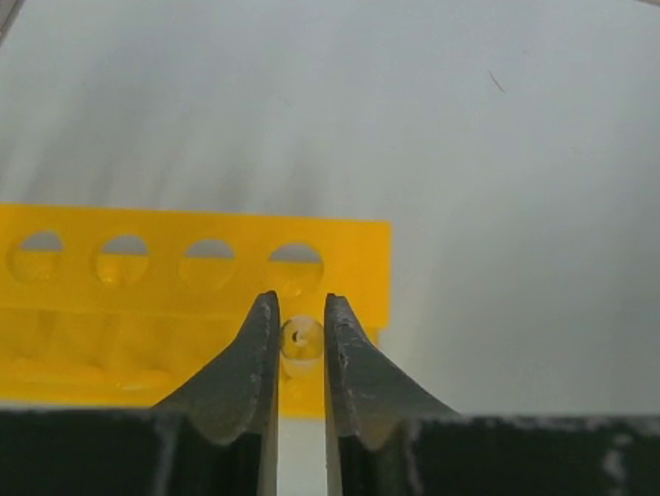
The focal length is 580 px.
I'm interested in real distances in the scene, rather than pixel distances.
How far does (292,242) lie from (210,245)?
0.03 metres

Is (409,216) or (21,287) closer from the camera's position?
(21,287)

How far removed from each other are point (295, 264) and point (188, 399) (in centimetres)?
12.6

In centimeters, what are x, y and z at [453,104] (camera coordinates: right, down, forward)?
(6.9, -8.0, 32.3)

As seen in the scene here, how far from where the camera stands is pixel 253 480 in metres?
0.07

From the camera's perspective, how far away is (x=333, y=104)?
322 mm

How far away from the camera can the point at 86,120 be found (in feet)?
1.04

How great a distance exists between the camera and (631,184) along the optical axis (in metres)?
0.31

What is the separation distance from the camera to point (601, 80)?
0.33 m

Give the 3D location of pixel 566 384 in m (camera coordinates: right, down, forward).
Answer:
(0.116, 0.067, 0.287)

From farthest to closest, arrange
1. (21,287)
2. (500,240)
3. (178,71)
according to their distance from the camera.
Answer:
(178,71) > (500,240) > (21,287)

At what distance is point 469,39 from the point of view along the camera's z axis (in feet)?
1.09

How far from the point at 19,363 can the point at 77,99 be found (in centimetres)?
14.8

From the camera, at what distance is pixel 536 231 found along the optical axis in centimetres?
30.6

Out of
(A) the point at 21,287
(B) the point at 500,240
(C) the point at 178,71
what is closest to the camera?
(A) the point at 21,287

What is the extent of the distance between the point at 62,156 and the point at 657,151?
12.84 inches

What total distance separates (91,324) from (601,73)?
30.6 centimetres

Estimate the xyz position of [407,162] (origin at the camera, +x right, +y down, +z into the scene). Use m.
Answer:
(0.042, -0.046, 0.314)

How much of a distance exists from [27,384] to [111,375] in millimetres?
42

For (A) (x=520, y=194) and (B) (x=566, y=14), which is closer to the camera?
(A) (x=520, y=194)

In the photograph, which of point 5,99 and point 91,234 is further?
point 5,99

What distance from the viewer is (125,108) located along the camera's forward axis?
320mm

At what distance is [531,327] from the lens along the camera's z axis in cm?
29.4
